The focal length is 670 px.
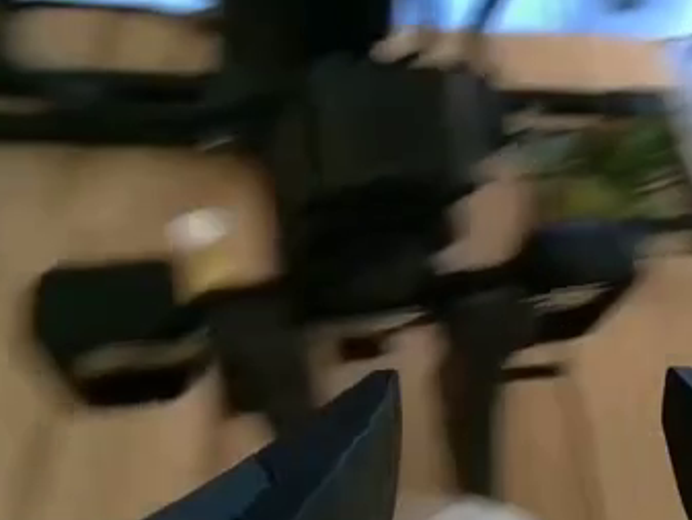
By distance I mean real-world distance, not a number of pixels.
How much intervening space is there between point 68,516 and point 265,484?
1.370 feet

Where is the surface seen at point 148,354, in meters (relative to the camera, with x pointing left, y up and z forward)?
(0.051, -0.025, 0.189)

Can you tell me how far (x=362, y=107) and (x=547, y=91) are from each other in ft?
1.695

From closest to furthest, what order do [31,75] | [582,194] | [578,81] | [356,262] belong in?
[356,262]
[582,194]
[31,75]
[578,81]

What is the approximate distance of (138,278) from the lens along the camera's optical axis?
0.184m

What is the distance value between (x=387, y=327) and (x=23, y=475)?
1.116 ft

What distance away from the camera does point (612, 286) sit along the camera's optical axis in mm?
224

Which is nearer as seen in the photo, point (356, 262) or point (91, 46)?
point (356, 262)

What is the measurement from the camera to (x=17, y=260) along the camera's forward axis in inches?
21.36

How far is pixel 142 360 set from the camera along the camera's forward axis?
191 millimetres

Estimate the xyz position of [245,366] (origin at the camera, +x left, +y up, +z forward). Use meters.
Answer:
(0.026, -0.029, 0.190)

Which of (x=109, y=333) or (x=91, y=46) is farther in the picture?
(x=91, y=46)

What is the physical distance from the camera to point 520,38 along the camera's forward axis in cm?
69.9

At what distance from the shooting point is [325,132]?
0.181m

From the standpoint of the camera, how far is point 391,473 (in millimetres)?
93

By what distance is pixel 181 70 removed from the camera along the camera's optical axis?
0.650 m

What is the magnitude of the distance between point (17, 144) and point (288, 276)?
487mm

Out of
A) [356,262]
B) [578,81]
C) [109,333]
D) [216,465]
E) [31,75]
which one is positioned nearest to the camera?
[109,333]

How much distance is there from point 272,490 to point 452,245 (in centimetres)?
15.5

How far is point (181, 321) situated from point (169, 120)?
1.466 ft

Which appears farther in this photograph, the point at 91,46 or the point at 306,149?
the point at 91,46

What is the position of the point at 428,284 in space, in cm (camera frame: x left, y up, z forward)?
(-2.6, -0.8, 20.7)

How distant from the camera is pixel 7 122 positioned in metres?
0.604
